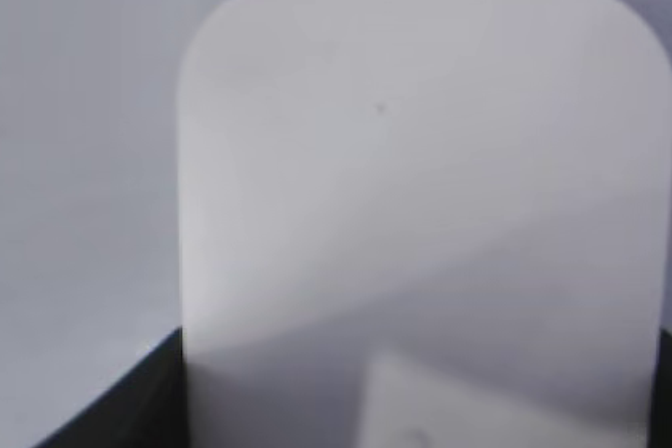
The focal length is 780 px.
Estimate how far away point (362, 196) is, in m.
0.096
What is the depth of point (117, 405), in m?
0.092
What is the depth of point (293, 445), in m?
0.104
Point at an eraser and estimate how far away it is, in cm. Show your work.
Pixel: (418, 204)
Edges: (181, 298), (661, 298)
Span in pixels = 661 - 181 = 480 px
Real span ≈ 6.0 cm
Depth = focal length × real span / span in pixels = 780 × 6.0 / 480 = 9.8 cm
